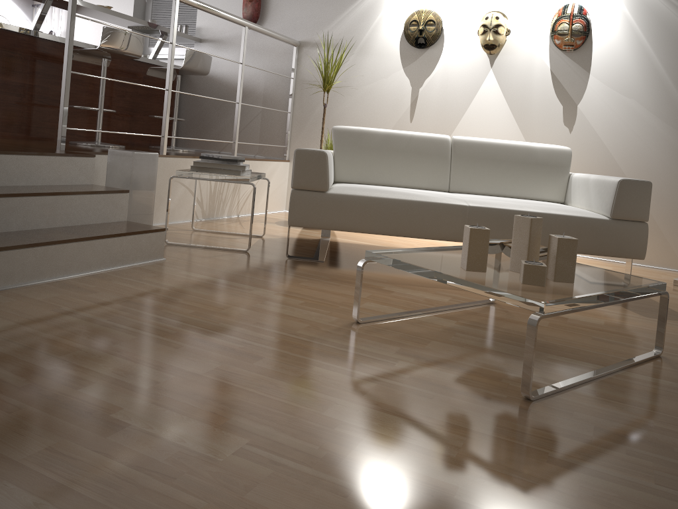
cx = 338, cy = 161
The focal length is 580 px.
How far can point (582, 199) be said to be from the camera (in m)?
3.20

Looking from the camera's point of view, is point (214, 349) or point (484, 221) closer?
point (214, 349)

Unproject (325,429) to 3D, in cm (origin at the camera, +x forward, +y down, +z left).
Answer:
(123, 57, 3)

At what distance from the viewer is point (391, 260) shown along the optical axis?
75.6 inches

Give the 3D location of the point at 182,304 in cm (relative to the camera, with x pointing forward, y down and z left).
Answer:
(203, 50, 55)

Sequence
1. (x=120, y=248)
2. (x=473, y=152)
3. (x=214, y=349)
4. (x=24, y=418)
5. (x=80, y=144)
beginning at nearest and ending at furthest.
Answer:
(x=24, y=418) → (x=214, y=349) → (x=120, y=248) → (x=473, y=152) → (x=80, y=144)

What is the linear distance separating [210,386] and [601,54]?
360 centimetres

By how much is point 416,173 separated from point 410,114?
4.04 ft

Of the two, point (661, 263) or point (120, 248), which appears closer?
point (120, 248)

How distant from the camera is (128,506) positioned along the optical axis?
0.92m

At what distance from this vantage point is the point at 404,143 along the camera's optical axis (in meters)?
3.51

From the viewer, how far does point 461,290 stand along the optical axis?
8.70ft

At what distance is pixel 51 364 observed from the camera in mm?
1428

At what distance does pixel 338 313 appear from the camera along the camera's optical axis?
211 cm

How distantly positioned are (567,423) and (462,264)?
59 cm

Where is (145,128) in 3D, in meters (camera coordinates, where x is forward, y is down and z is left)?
(5.26, -0.30, 1.76)

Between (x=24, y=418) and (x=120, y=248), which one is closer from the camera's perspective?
(x=24, y=418)

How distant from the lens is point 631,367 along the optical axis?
1.81 metres

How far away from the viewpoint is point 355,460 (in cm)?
112

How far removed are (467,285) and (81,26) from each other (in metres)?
5.90

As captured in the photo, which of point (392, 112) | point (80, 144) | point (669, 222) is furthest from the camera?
point (392, 112)

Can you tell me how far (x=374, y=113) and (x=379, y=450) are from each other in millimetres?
3721

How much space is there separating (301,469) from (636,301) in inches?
88.4
